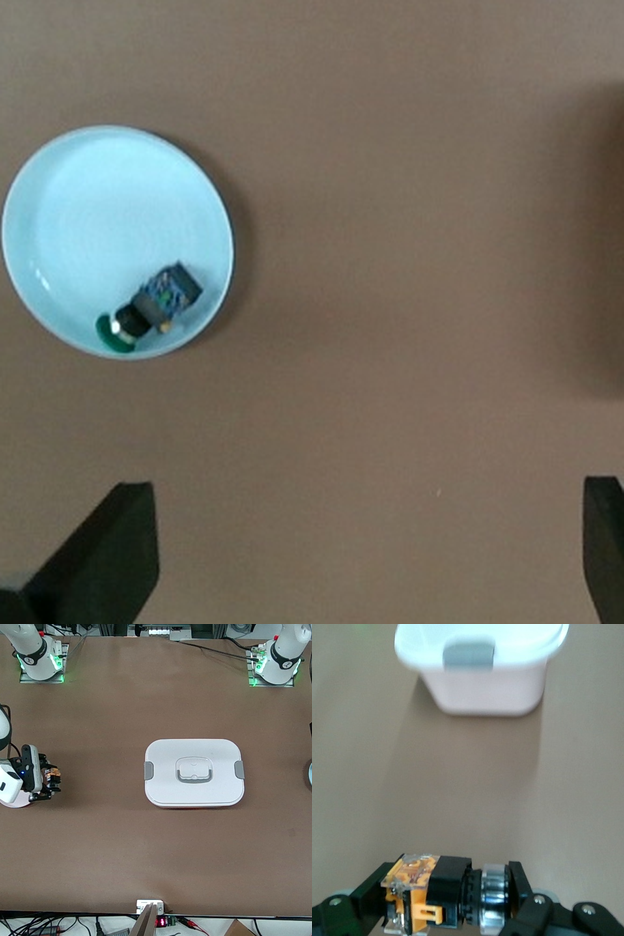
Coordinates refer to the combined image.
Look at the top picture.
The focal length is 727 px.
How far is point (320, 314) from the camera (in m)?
0.587
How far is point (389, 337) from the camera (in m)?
0.588
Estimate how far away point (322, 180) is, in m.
0.566
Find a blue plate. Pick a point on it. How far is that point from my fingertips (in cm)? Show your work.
Where the fingertips would meet: at (374, 494), depth ≈ 16.4 cm
Blue plate: at (62, 234), depth ≈ 58.1 cm
Ahead = object depth − fingertip depth = 58.1 − 16.4 = 41.7 cm
Right of the fingertips ≈ -27.9 cm
Down from the fingertips ≈ -5.1 cm
Distance = √(ahead² + right² + down²) = √(41.7² + (-27.9)² + (-5.1)²) = 50.4 cm
